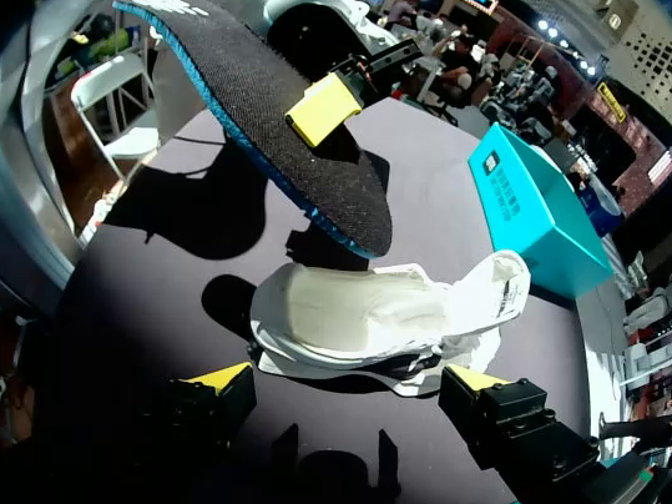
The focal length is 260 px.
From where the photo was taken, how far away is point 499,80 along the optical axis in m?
3.532

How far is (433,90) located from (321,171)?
9.747ft

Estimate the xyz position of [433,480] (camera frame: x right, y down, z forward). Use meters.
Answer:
(0.108, 0.257, 0.197)

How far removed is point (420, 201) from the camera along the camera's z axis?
1.476ft

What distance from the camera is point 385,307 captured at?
8.75 inches

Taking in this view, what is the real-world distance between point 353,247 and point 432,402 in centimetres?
24.4

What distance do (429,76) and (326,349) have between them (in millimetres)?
2611

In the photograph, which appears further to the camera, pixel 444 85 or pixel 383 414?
pixel 444 85

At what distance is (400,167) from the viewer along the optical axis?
494 millimetres

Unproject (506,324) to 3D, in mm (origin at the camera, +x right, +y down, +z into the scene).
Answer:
(275, 113, 347)

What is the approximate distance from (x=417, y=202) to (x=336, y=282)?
294mm

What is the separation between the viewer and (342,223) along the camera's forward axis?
0.114 meters

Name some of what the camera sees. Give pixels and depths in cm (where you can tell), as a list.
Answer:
- shoe (368, 321)
- insole (268, 105): 9.8 cm

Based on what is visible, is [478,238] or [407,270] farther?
[478,238]

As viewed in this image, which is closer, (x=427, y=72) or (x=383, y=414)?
(x=383, y=414)

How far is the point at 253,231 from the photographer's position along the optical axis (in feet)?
1.061

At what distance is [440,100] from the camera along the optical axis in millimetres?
2441

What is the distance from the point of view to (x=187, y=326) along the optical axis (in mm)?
237
